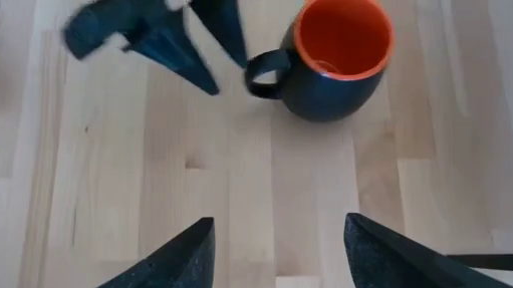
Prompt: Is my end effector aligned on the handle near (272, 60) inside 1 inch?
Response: no

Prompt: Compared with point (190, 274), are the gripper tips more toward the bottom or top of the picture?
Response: top

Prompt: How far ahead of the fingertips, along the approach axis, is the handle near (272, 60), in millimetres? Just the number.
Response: 211

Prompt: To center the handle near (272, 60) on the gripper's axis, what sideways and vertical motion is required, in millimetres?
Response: 13 to the right / 54 up

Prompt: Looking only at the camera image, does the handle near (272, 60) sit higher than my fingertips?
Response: yes

